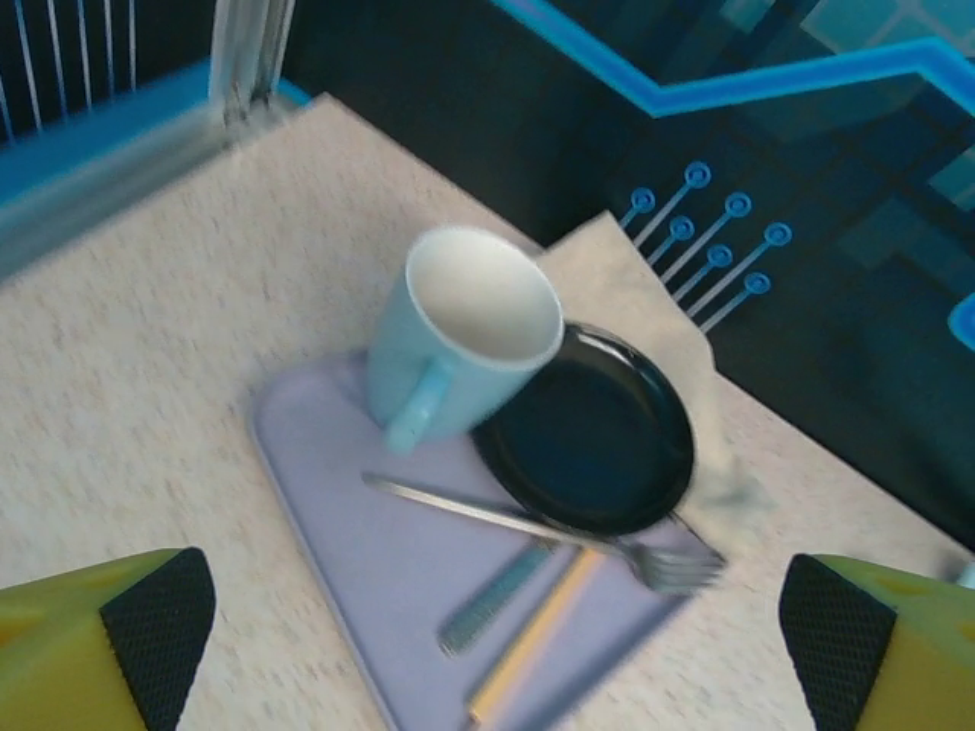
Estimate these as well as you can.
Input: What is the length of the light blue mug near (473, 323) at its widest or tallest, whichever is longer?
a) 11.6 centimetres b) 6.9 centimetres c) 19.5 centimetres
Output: a) 11.6 centimetres
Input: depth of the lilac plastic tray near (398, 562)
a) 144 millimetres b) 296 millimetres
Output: b) 296 millimetres
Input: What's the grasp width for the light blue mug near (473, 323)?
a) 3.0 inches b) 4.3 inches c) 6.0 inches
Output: a) 3.0 inches
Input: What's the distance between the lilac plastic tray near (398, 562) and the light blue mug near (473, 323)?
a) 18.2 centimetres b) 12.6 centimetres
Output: b) 12.6 centimetres
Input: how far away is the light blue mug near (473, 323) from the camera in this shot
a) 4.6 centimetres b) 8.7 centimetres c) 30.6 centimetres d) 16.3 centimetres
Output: c) 30.6 centimetres
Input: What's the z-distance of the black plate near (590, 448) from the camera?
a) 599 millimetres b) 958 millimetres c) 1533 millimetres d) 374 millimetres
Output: d) 374 millimetres
